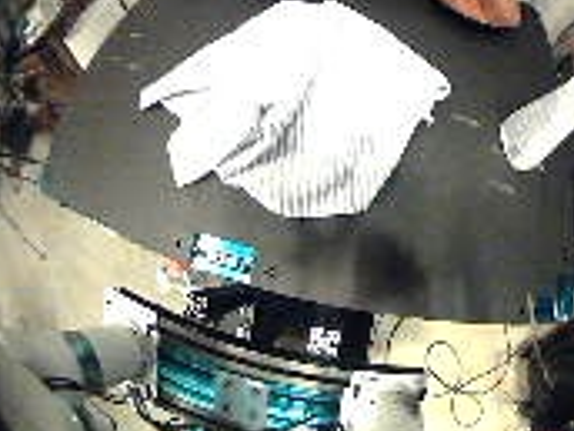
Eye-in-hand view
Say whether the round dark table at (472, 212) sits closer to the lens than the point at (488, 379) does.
yes
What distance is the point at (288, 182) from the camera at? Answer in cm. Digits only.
32.7
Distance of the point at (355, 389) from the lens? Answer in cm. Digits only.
34.5
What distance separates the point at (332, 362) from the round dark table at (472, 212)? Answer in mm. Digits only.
330
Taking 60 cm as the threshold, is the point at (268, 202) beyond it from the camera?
no
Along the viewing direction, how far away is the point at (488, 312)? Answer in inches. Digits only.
10.1
